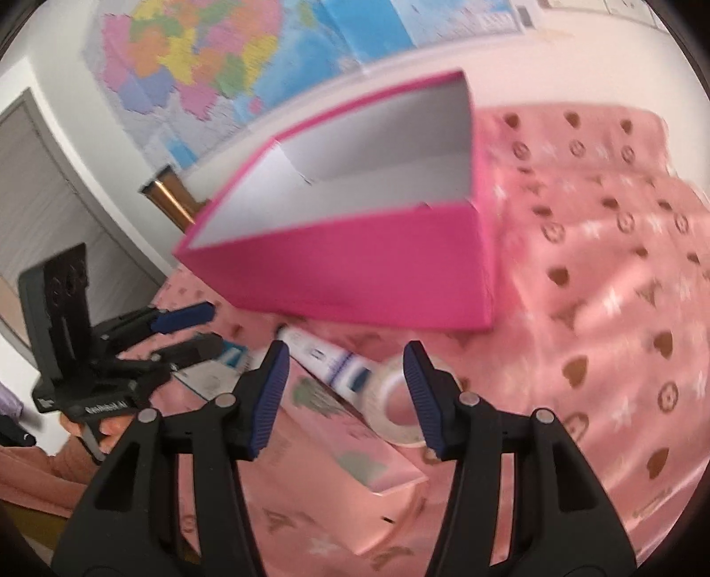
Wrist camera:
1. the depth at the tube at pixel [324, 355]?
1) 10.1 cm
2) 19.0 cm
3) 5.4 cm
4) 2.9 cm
2
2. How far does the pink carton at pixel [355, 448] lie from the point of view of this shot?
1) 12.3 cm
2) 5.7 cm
1
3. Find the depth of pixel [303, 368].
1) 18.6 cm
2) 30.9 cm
1
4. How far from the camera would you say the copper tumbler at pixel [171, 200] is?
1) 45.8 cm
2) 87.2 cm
1
